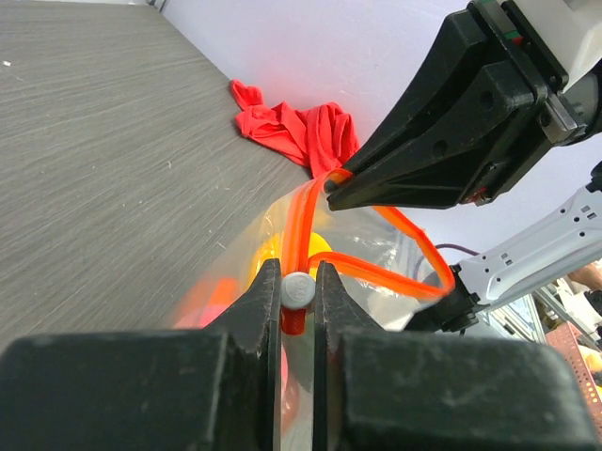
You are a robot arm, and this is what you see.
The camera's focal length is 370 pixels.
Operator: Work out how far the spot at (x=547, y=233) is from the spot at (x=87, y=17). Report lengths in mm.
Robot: 745 mm
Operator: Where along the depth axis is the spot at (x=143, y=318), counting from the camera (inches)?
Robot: 14.0 in
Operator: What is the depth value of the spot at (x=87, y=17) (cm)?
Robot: 58.1 cm
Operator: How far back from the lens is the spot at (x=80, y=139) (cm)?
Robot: 43.3 cm
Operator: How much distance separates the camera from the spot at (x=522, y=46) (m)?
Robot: 0.155 m
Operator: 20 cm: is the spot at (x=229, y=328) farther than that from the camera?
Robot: no
